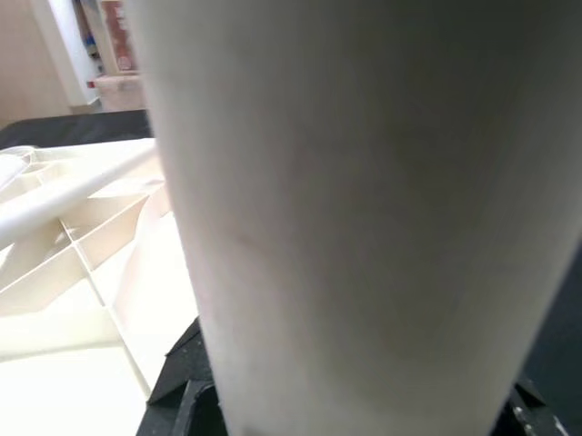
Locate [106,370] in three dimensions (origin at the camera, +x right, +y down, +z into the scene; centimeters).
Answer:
(-10.5, 9.0, 21.1)

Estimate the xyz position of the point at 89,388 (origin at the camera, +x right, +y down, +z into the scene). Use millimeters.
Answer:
(-111, 96, 204)

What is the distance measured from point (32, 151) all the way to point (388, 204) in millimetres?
483

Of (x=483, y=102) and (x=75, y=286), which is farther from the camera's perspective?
(x=75, y=286)

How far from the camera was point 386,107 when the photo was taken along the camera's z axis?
0.04 m

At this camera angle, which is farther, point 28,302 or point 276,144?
point 28,302

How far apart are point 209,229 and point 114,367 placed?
201mm

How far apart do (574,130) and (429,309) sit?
29 millimetres

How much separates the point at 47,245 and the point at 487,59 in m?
0.34

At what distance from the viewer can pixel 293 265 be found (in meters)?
0.05

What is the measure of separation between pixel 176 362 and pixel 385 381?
0.131 feet

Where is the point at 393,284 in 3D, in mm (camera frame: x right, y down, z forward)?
(14, 10, 51)

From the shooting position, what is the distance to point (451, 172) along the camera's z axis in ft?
0.15

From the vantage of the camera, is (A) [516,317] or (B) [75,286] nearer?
(A) [516,317]

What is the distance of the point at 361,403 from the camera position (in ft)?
0.20

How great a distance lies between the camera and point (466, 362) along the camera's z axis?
0.186 feet

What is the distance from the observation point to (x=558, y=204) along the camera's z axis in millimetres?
49

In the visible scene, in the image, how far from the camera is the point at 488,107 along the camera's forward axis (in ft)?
0.14

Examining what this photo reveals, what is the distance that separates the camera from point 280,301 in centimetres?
5.5

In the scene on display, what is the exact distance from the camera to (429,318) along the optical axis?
2.05 inches

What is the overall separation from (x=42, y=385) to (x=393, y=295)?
232 millimetres
